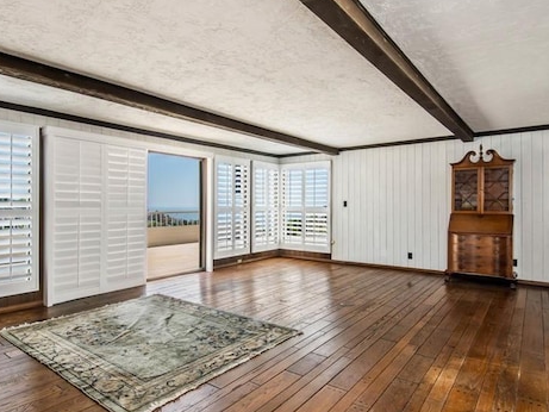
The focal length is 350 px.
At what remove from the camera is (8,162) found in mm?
4114

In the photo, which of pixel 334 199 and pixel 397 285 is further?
pixel 334 199

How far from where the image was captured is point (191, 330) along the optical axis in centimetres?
343

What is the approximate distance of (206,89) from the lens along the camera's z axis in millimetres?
3516

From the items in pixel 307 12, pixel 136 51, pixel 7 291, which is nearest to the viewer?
pixel 307 12

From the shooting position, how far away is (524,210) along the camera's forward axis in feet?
16.8

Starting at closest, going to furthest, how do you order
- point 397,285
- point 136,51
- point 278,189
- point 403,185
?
point 136,51 → point 397,285 → point 403,185 → point 278,189

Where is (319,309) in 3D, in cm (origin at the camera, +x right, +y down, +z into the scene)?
(54, 121, 407)

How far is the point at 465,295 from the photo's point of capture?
4.55 meters

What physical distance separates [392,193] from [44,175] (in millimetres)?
5428

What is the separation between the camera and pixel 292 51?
103 inches

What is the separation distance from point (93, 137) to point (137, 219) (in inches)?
50.9

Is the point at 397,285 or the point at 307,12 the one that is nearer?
the point at 307,12

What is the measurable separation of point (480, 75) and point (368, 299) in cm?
284

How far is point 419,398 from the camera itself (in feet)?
7.22

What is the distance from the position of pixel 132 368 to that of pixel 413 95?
3323 millimetres

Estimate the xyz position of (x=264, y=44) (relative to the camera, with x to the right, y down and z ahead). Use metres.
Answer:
(-0.07, -1.18, 2.52)

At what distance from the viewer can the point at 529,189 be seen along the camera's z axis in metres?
5.10

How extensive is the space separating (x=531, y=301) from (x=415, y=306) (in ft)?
5.11

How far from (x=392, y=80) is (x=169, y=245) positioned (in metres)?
8.40

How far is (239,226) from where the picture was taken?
23.1 ft

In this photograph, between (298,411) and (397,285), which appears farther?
(397,285)

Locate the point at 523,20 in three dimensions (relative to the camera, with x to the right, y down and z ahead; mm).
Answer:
(1602, -1190, 2132)
